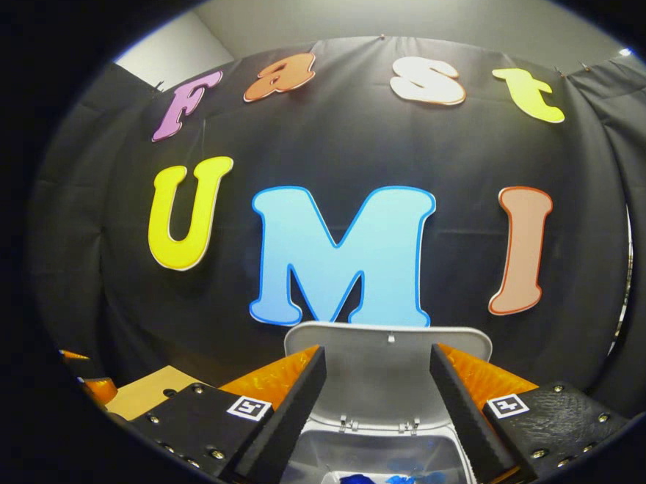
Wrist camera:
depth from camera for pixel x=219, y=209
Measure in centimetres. The depth is 47 cm.
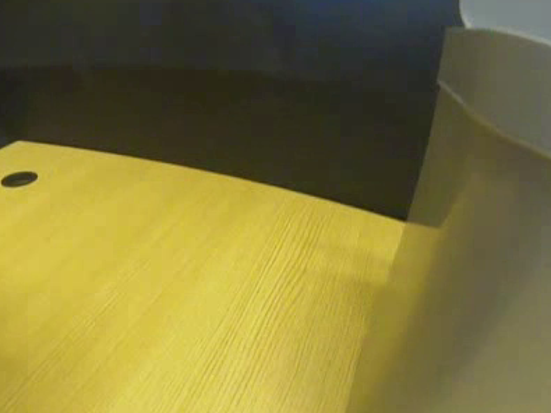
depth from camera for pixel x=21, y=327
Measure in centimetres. The depth is 33 cm.
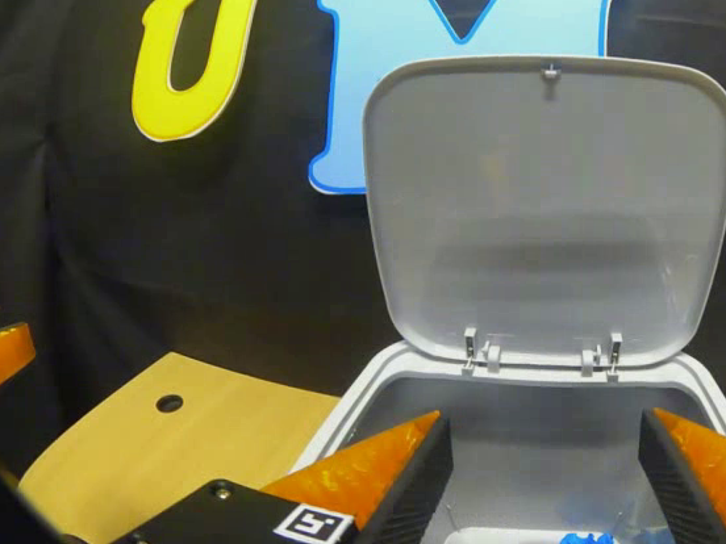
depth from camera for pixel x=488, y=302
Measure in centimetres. The depth is 23 cm.
